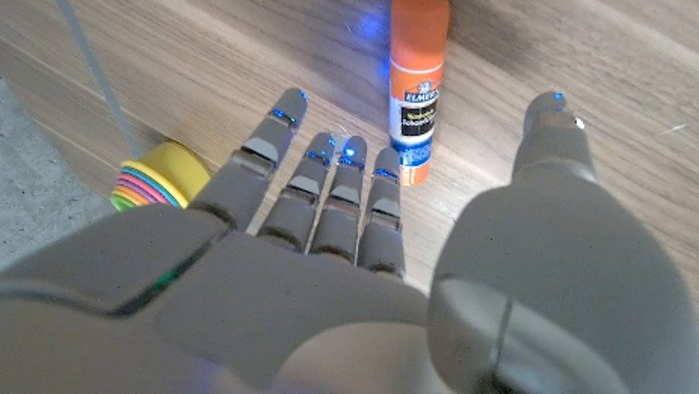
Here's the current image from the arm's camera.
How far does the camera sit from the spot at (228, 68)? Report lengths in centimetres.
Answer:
26.2 centimeters.
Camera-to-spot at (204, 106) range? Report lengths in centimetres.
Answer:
31.6 centimeters.
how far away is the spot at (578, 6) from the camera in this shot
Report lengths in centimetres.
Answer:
12.2 centimeters.
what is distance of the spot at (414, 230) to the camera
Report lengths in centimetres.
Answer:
28.7 centimeters.
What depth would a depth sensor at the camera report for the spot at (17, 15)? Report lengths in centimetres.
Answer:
37.1 centimeters.
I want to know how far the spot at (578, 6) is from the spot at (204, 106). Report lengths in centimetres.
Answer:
29.4 centimeters.
